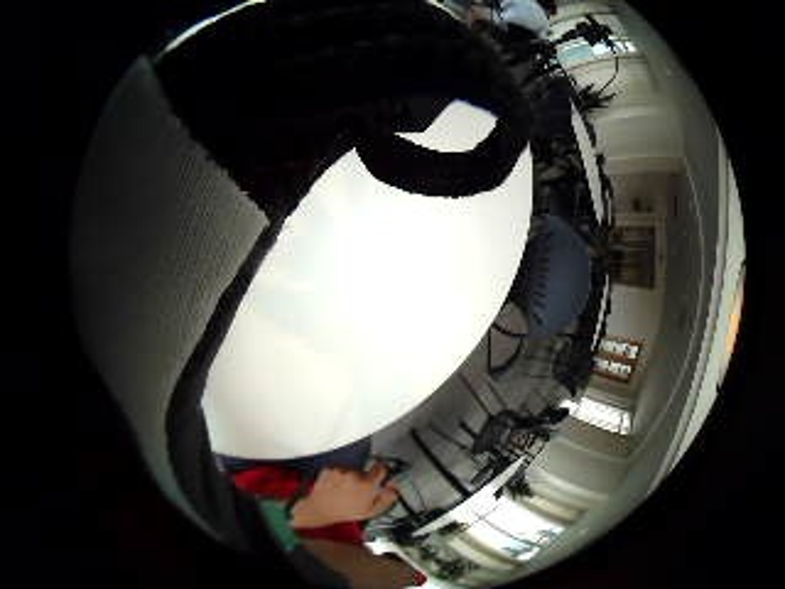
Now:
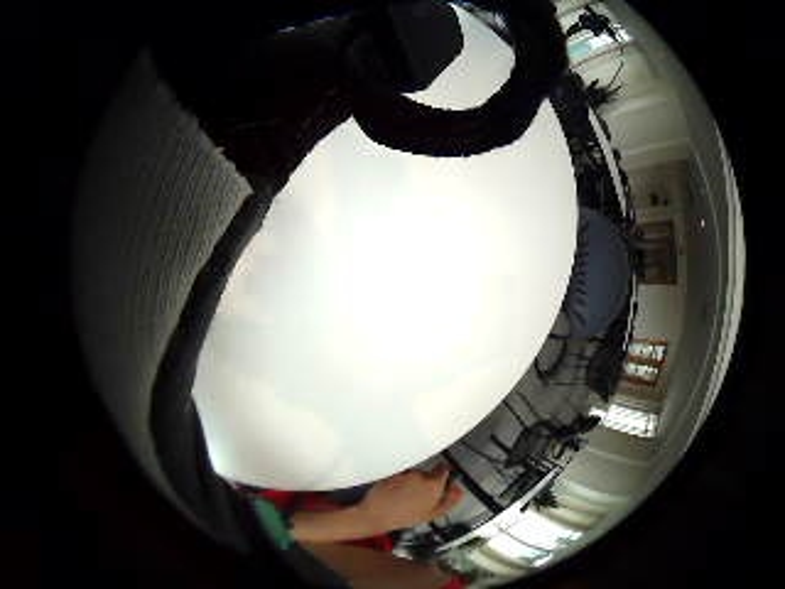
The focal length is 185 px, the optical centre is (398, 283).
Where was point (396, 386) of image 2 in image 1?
[311, 399]
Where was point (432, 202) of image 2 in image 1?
[328, 270]
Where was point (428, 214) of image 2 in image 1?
[323, 281]
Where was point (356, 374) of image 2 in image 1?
[283, 390]
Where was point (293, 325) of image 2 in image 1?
[239, 361]
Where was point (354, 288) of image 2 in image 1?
[272, 339]
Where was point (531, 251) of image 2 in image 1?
[438, 292]
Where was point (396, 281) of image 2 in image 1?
[300, 333]
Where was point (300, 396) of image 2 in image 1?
[251, 403]
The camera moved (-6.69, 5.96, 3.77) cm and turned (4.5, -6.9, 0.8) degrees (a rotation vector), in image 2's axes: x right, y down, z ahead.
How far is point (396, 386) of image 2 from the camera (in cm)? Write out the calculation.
Same point in image 1: (311, 399)
Lens distortion: too large to triangulate
Estimated depth: about 12.2 cm
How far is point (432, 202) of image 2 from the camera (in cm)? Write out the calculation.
Same point in image 1: (328, 270)
Lens distortion: small
With the camera's turn undone = (328, 270) rotated by (-4.5, 6.9, -0.8) degrees = (353, 286)
Disparity in y = 286 - 202 = 84 px
Pixels from centre = 286 - 283 = 3 px
Depth = (focal length * move down - pixels from centre * move ahead) / disparity = (185 * 5.96 - 3 * 3.77) / 84 = (1102.6 - 11.31) / 84 = 1091.29 / 84 = 13.0 cm
